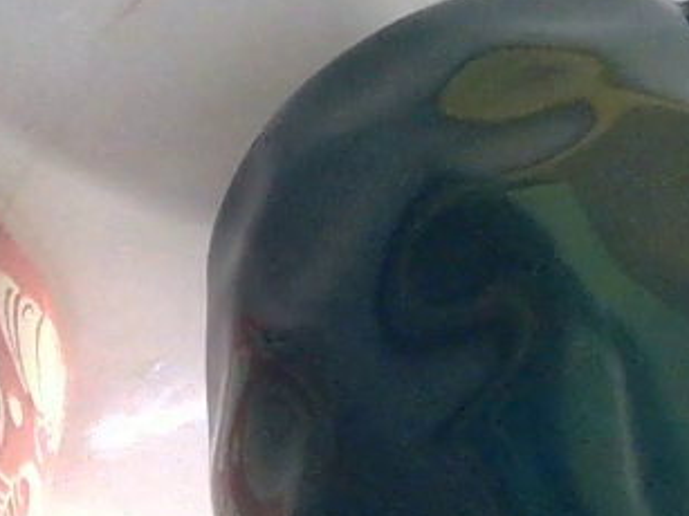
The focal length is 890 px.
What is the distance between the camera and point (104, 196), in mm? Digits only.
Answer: 145
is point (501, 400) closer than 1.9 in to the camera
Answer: no
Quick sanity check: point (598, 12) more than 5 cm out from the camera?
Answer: yes
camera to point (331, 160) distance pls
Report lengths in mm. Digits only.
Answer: 92
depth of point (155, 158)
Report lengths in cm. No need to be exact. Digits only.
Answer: 14
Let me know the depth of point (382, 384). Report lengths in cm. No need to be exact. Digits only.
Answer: 7
